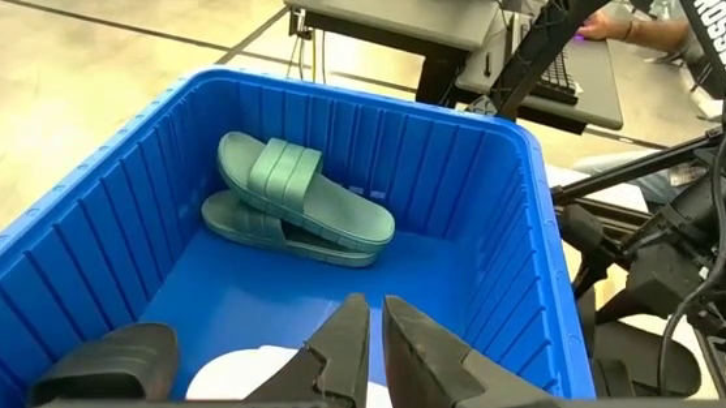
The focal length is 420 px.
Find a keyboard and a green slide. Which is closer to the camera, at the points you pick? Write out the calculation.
Keyboard: at (555, 86), depth ≈ 86.4 cm
Green slide: at (271, 174), depth ≈ 52.3 cm
Comparison: 52.3 < 86.4
Closer to the camera: green slide
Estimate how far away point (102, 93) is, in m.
2.28
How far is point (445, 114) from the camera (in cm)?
51.7
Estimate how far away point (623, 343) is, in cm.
50.6
